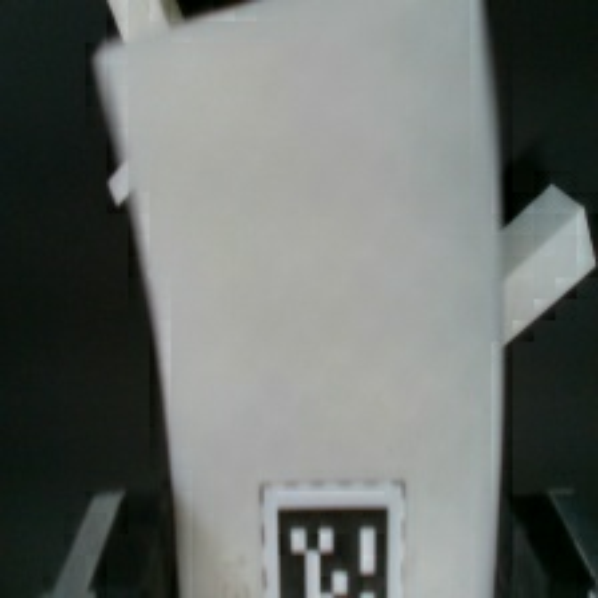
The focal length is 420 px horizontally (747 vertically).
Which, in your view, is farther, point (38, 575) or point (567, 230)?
point (38, 575)

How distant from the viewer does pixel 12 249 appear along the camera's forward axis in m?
0.25

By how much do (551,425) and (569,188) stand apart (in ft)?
0.28

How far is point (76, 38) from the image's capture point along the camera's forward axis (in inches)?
8.82

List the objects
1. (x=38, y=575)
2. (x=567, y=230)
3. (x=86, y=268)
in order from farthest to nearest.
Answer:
1. (x=38, y=575)
2. (x=86, y=268)
3. (x=567, y=230)

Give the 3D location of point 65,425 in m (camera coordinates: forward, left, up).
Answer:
(0.270, 0.152, -0.047)

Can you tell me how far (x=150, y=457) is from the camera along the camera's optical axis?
0.28 meters

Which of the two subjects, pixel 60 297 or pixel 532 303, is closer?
pixel 532 303

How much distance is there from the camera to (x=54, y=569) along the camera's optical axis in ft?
0.96

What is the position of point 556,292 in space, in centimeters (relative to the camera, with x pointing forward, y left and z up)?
(21.9, -13.1, 0.1)

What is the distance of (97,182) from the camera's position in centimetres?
24.0

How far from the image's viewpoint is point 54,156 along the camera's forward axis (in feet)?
0.78

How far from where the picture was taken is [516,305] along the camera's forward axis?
0.22 m

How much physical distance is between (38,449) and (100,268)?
86 mm

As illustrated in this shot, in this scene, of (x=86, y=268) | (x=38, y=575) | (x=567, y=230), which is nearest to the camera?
(x=567, y=230)

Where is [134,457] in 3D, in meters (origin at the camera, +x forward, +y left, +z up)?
(0.275, 0.110, -0.060)

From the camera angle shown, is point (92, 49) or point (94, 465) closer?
point (92, 49)

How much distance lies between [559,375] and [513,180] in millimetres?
80

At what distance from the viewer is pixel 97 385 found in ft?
0.87

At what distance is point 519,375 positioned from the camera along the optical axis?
262mm

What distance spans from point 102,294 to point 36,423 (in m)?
0.07

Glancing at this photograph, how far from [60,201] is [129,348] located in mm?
61

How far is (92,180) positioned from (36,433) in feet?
0.35
